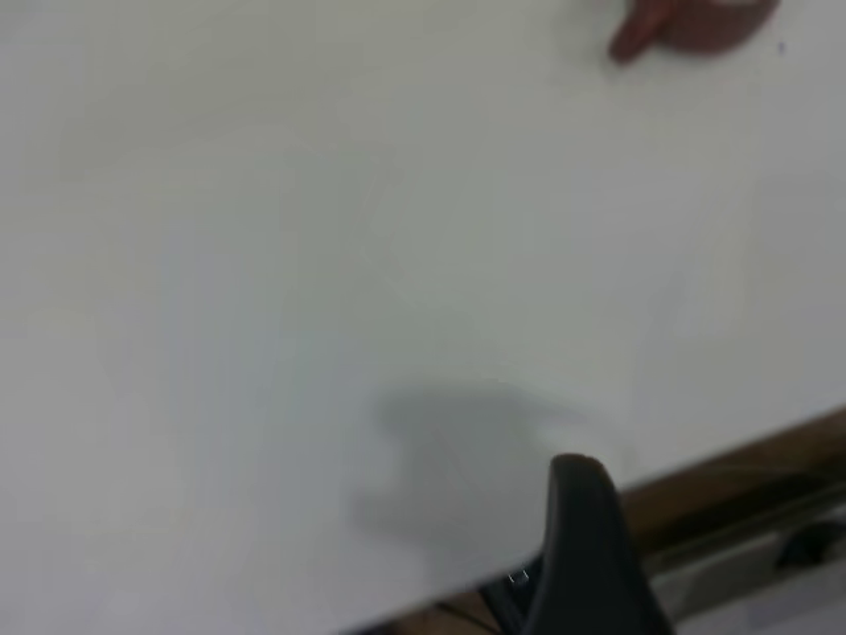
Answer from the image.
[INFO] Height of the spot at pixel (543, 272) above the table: 0.0 centimetres
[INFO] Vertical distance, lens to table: 56.6 centimetres
